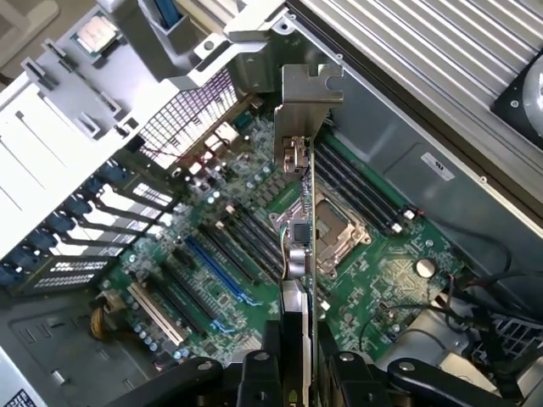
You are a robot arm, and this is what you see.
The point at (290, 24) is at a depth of 261 mm.
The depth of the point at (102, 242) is 337 mm.
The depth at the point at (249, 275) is 373 mm.
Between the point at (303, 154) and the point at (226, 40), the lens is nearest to the point at (303, 154).
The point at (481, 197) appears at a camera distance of 246 mm.
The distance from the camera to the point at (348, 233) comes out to 376 mm.
